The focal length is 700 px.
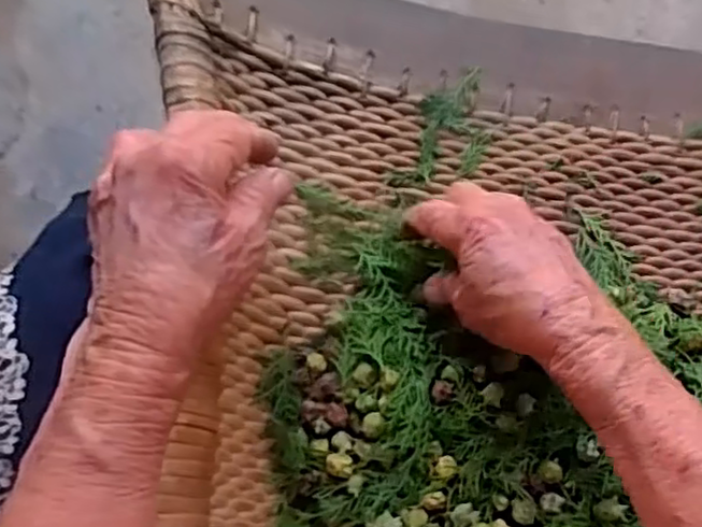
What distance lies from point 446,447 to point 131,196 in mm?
206

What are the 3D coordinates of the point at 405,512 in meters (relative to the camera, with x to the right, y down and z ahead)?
(0.031, 0.142, 0.387)

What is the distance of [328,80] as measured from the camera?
46.6 centimetres

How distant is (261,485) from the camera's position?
39.1cm

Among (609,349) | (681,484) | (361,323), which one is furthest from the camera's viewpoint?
(361,323)

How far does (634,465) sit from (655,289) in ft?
0.60

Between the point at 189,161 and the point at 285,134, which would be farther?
the point at 285,134

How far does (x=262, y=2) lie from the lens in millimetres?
458

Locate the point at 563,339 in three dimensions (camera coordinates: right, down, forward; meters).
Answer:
(0.096, 0.034, 0.306)

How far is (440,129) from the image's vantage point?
1.549 feet

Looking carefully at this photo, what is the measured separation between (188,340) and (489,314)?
0.14m

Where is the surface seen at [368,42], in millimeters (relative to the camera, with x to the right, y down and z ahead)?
(16, -131, 473)

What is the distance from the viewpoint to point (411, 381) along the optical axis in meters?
0.40

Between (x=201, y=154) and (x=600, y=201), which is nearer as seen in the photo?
(x=201, y=154)

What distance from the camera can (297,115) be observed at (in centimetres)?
45.9

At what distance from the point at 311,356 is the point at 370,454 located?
67 millimetres

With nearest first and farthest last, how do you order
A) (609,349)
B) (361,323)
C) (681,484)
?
(681,484) < (609,349) < (361,323)

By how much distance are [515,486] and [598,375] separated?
123 millimetres

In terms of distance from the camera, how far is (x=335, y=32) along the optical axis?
0.47m

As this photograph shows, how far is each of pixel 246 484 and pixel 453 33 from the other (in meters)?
0.30

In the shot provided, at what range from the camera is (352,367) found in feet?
1.36

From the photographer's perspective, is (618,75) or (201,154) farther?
(618,75)

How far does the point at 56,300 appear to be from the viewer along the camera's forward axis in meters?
0.34
